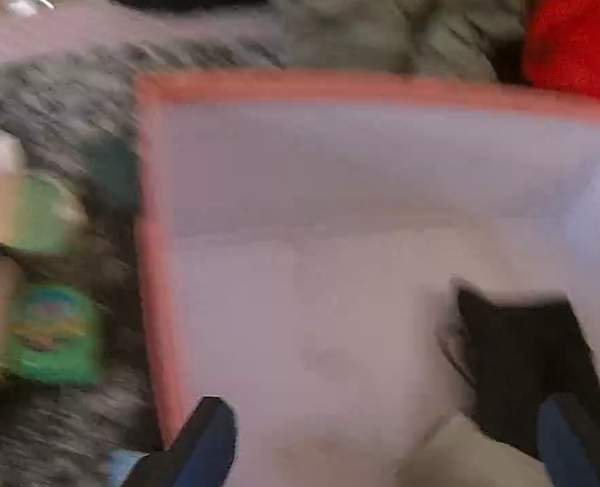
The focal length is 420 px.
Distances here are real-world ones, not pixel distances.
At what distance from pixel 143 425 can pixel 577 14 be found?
1.702 feet

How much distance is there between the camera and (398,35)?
1.257ft

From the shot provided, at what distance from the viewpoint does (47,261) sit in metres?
0.268

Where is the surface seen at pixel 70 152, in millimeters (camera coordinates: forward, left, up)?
(378, 204, 80)

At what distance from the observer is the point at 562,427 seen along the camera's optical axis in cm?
8.3

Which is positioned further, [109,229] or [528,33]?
[528,33]

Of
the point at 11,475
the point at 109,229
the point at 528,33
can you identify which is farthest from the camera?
the point at 528,33

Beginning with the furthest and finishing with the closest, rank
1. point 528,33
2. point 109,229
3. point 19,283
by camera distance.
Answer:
point 528,33 → point 109,229 → point 19,283

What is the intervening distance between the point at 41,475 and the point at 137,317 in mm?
116

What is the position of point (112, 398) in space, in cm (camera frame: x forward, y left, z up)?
(24.9, 11.1, -8.6)

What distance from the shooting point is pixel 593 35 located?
1.257 feet

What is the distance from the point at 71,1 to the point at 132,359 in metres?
0.563

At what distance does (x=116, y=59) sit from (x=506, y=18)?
0.420m

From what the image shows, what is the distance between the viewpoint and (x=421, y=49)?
399 millimetres

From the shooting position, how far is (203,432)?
3.75 inches

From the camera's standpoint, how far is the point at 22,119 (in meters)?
0.401

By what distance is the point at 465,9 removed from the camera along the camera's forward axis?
391 millimetres

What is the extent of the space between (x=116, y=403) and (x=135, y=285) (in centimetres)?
8.3

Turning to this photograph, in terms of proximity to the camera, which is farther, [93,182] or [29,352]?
[93,182]

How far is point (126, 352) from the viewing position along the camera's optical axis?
0.270 m

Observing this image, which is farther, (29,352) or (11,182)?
(11,182)

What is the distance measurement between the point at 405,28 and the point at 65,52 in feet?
1.288

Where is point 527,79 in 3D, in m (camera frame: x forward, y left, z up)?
(0.427, -0.228, 0.174)
